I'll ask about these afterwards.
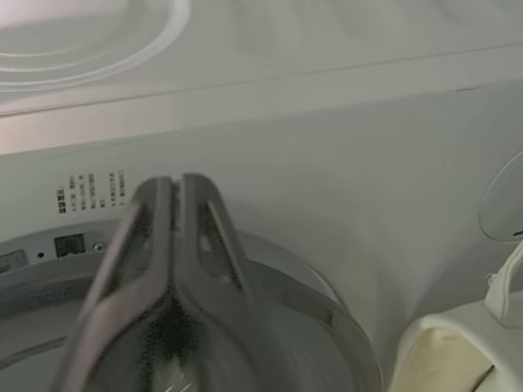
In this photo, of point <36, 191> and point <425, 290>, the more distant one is point <425, 290>.
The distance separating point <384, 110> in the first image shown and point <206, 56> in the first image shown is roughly 14.0 cm.
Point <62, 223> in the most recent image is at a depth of 45.4 cm.
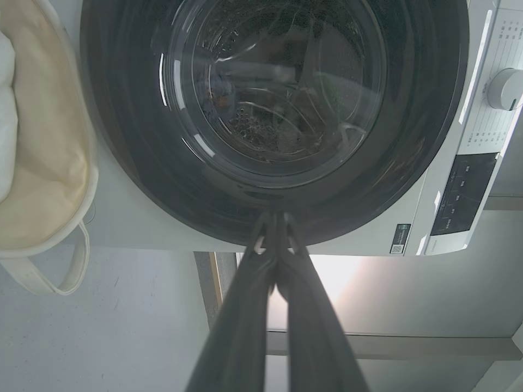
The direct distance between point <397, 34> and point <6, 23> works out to 50.8 cm.
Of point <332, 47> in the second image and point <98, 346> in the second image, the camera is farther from point <98, 346> in the second image.
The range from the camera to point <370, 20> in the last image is 31.9 cm.
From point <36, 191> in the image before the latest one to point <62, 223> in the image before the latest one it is 3.4 cm.
